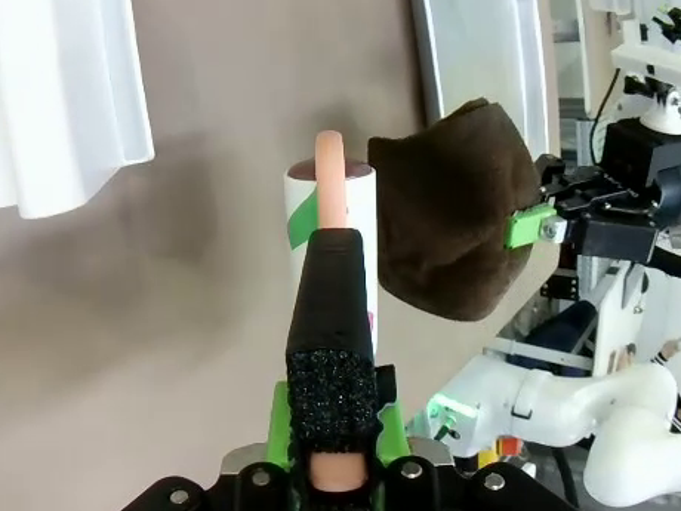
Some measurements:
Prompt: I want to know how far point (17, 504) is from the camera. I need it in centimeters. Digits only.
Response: 24.2

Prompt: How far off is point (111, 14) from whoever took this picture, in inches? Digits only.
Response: 8.5

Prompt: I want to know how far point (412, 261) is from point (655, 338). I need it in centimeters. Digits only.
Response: 367.4

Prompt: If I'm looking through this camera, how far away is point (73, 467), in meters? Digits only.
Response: 0.269

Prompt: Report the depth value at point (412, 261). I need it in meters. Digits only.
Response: 0.370

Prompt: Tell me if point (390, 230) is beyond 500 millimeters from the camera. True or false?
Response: False.

